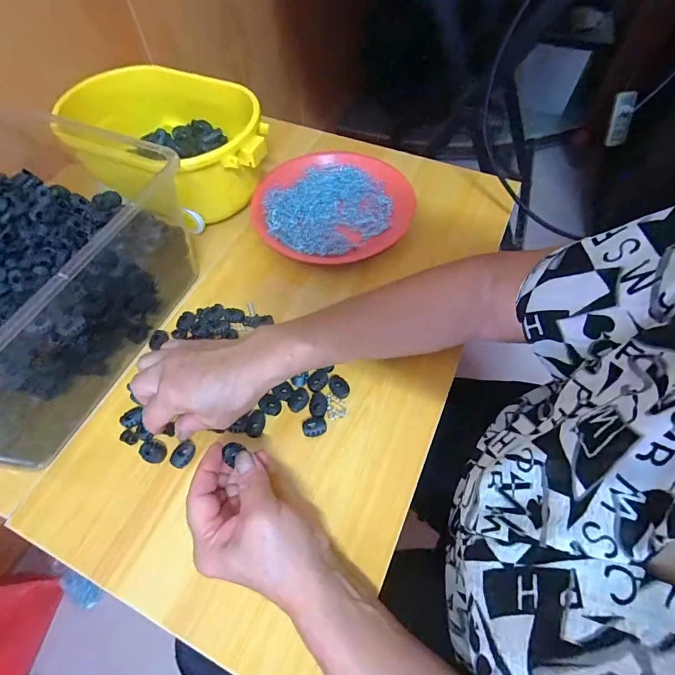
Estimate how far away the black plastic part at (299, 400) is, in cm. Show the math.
Opposite edges: (305, 389), (291, 411)
Physical size: about 2.4 cm
Apparent size = sqrt((305 - 291)^2 + (411 - 389)^2) = 26 px
Focal length: about 390 px
Depth = focal length * physical size / apparent size = 390 * 2.4 / 26 = 36.0 cm
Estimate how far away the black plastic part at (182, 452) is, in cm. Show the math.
Opposite edges: (193, 442), (172, 466)
Physical size: about 2.8 cm
Apparent size = sqrt((193 - 172)^2 + (466 - 442)^2) = 32 px
Depth = focal length * physical size / apparent size = 390 * 2.8 / 32 = 34.1 cm
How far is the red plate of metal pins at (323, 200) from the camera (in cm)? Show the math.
Opposite edges: (250, 208), (415, 208)
Physical size: about 20.8 cm
Apparent size = 415 - 250 = 165 px
Depth = focal length * physical size / apparent size = 390 * 20.8 / 165 = 49.2 cm
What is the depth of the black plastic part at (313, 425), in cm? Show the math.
Opposite edges: (302, 427), (327, 427)
Physical size: about 2.3 cm
Apparent size = 327 - 302 = 25 px
Depth = focal length * physical size / apparent size = 390 * 2.3 / 25 = 35.9 cm
